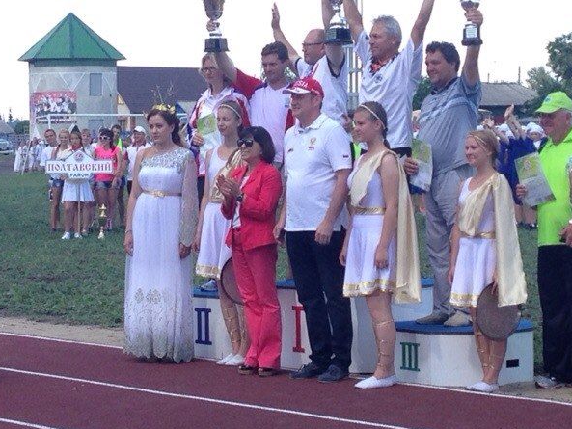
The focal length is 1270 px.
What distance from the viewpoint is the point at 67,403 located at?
28.8ft

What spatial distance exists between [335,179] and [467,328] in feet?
4.75

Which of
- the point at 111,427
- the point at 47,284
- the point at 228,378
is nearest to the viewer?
the point at 111,427

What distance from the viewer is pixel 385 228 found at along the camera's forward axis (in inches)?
354

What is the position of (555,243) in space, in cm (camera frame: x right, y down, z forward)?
(190, 21, 892)

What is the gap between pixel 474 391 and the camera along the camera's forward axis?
889 centimetres

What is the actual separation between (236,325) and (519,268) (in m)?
2.60

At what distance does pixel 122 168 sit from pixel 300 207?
1454 centimetres

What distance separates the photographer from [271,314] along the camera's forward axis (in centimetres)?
977

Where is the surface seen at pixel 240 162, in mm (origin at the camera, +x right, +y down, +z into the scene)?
(-354, -407, 9918)

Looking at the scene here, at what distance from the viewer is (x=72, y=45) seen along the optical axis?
7713cm

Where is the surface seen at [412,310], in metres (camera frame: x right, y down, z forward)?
(1.03, 0.79, 10.34)

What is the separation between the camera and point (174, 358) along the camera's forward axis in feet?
34.1

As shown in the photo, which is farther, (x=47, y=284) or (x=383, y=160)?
(x=47, y=284)

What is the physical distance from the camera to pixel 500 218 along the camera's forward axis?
8792 millimetres

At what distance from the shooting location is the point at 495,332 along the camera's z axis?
8770 millimetres

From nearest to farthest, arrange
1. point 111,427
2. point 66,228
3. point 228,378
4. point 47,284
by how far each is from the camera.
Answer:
point 111,427
point 228,378
point 47,284
point 66,228

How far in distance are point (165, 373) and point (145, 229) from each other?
4.06 ft

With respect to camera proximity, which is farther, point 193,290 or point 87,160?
point 87,160

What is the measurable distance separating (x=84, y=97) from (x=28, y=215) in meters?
49.4

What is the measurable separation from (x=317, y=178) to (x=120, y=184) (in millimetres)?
15359

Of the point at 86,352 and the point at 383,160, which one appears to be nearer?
the point at 383,160

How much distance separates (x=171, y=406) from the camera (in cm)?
860
